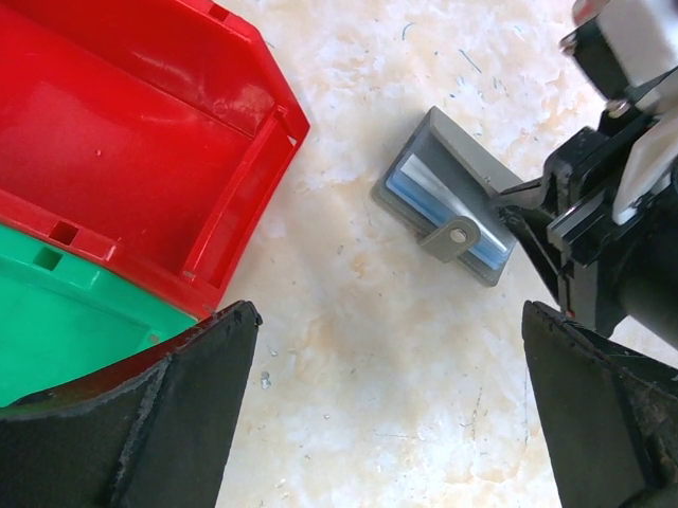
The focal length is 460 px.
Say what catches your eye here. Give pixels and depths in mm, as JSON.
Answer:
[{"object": "green bin", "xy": [36, 328], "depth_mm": 226}, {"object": "red bin", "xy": [90, 138], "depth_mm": 250}]

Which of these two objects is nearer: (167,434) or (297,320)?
(167,434)

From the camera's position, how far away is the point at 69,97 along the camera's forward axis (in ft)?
0.825

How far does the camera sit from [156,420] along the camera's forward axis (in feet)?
0.294

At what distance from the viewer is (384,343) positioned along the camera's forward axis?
272mm

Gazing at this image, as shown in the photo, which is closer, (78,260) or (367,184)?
(78,260)

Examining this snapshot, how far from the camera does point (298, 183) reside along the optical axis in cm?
28.0

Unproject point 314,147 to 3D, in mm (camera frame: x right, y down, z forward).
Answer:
(-15, -66, 288)

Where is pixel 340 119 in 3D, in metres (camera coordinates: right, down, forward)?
(0.002, -0.088, 0.298)

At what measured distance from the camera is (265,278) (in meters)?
0.261

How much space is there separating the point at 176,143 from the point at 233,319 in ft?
0.534

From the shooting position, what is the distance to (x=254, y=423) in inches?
9.55

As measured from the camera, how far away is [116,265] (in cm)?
17.1

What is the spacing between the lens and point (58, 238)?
6.57 inches

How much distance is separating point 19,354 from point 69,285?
0.275ft

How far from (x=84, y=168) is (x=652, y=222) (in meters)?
0.258

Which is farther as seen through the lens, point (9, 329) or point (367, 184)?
point (367, 184)

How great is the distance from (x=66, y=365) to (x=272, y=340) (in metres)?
0.095
